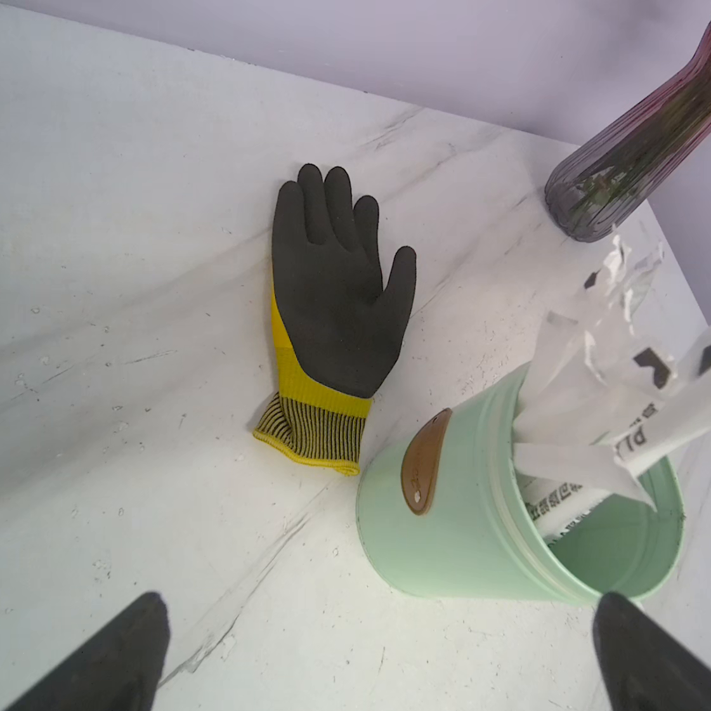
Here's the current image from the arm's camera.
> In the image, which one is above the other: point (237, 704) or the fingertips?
the fingertips
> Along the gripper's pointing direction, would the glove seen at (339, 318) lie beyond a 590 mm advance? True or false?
false
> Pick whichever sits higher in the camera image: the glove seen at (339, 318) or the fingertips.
the glove seen at (339, 318)
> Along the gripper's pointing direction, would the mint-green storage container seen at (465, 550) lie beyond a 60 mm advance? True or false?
true
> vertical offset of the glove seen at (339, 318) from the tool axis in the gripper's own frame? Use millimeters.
22 mm down
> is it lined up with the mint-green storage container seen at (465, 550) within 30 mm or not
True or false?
false
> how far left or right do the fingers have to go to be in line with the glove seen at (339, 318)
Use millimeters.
35 mm left
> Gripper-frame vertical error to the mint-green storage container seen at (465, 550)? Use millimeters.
69 mm down
